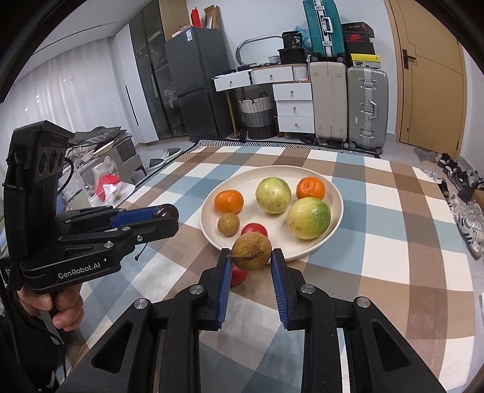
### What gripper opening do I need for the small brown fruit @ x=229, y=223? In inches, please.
1.2 in

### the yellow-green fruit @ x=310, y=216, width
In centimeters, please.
5.5 cm

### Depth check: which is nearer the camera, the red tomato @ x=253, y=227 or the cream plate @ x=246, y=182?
the red tomato

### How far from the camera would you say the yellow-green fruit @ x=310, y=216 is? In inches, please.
8.4 in

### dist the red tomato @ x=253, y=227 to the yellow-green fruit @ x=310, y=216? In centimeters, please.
7.3 cm

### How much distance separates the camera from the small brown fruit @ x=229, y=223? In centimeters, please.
25.7 cm

